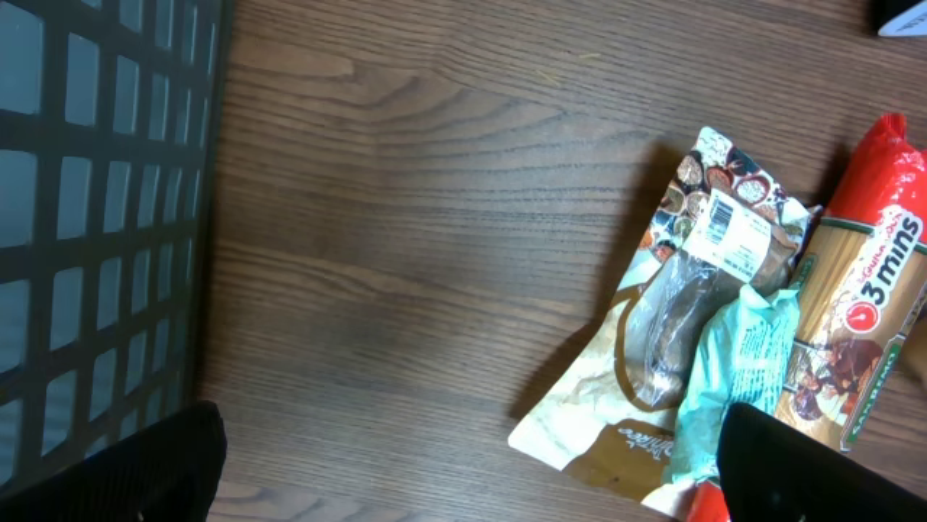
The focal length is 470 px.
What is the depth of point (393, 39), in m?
0.284
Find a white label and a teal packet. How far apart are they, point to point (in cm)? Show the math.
White label: pixel (729, 238), depth ≈ 26.8 cm
Teal packet: pixel (748, 334), depth ≈ 26.3 cm
Offset in the image plane ≈ 5.5 cm
Depth offset = 26.8 - 26.3 = 0.5 cm
Distance = sqrt(offset in the image plane^2 + depth offset^2) = sqrt(5.5^2 + 0.5^2) = 5.5 cm
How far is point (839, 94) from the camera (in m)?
0.301
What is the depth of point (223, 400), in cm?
30.9
